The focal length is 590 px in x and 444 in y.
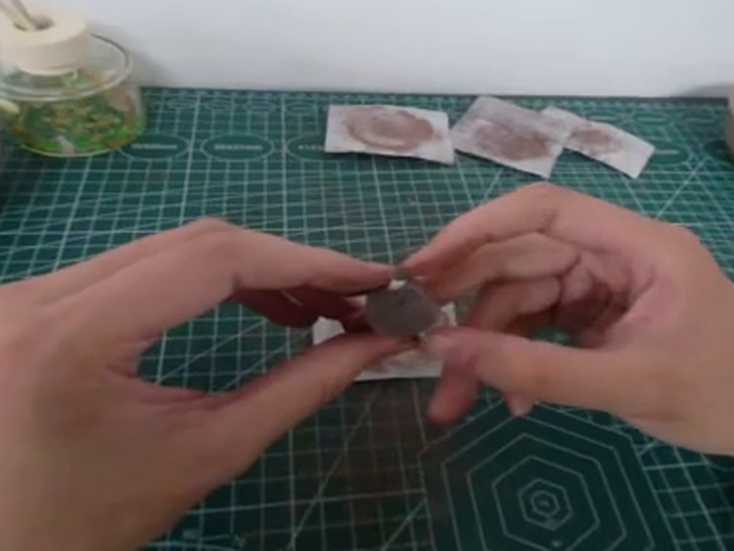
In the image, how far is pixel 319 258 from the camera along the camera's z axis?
0.156 metres

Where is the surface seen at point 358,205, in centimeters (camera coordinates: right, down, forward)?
(-0.4, -5.0, 30.7)

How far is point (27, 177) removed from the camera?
0.295 meters

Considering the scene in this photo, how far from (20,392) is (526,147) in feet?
0.986

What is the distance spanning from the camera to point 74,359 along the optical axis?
12.8cm

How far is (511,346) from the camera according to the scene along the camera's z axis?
172mm

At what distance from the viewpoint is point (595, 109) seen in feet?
1.248

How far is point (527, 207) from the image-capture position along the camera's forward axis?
17.4 cm

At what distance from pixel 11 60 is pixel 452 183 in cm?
22.9

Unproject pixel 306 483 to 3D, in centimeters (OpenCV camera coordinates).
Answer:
(-2.0, 9.5, 23.0)

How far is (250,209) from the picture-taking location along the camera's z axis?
299mm

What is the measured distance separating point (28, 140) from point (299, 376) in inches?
9.35

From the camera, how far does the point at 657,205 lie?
1.088 feet

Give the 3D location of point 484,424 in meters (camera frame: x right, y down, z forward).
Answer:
(0.047, 0.076, 0.248)

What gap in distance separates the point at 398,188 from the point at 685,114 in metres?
0.230

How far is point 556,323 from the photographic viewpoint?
22.6 cm
